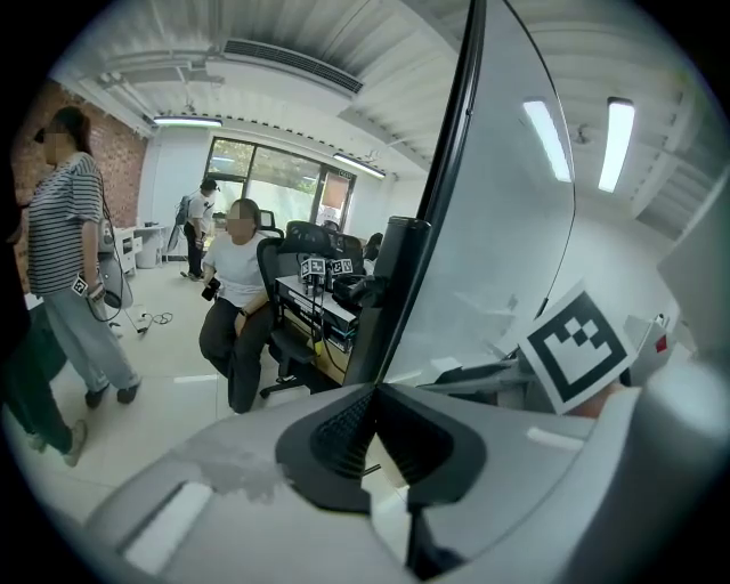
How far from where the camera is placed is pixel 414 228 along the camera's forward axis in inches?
4.67

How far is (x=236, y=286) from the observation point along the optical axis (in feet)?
3.01

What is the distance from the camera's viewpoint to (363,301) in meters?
0.14

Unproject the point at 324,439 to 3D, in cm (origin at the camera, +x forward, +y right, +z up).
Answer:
(5.6, -1.7, -6.0)

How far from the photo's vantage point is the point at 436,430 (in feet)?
0.18

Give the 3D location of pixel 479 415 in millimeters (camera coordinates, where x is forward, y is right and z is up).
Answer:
(54, 46, -51)

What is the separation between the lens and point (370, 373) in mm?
163

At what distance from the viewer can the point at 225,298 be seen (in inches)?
36.36

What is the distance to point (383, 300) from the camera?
0.454 ft

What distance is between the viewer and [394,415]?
8.2 cm

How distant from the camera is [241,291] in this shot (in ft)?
3.06
